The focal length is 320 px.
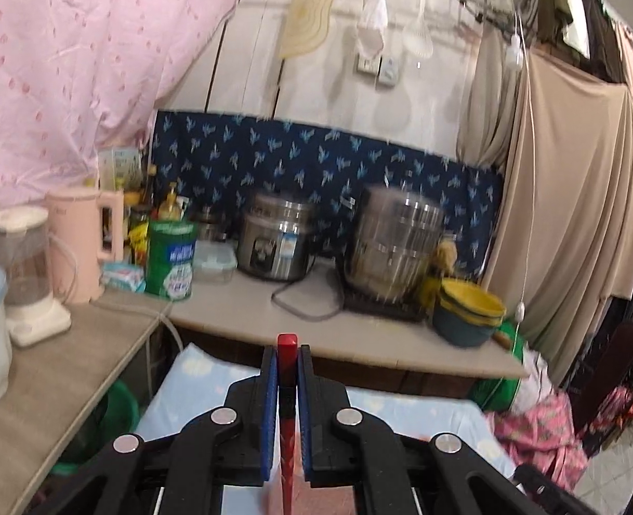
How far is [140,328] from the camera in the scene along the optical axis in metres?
0.558

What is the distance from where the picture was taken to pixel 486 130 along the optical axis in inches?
44.78

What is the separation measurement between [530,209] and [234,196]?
118.8cm

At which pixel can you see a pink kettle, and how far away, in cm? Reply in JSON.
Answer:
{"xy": [86, 239], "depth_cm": 53.6}

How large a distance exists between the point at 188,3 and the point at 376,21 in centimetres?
67.3

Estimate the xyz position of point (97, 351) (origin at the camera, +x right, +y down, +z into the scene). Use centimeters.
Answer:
(-38.6, 16.5, 45.2)

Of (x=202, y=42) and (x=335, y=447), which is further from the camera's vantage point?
(x=202, y=42)

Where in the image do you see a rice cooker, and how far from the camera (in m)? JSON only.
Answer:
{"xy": [278, 239], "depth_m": 0.947}

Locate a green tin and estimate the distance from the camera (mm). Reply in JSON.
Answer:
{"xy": [172, 260], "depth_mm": 696}

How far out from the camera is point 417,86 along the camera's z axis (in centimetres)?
118.6

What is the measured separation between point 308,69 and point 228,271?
88.0cm

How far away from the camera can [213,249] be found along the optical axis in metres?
0.966

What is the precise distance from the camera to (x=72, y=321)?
49.8 cm

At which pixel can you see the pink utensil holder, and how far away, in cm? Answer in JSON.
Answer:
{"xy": [312, 511], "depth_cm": 28.6}

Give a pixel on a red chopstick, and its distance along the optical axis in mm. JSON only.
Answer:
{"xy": [287, 433], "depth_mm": 112}

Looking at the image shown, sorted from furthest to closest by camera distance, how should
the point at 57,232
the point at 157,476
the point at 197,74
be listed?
1. the point at 197,74
2. the point at 57,232
3. the point at 157,476

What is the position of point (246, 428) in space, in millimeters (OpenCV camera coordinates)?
(-17, 43, 71)

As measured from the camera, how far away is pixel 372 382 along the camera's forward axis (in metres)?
0.866

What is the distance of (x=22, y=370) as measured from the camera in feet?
1.076

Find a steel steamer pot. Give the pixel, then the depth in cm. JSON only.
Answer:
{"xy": [395, 244], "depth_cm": 87.8}

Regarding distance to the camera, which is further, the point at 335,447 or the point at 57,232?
the point at 57,232

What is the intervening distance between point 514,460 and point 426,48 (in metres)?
1.460

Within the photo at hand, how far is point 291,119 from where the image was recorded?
1.210 meters
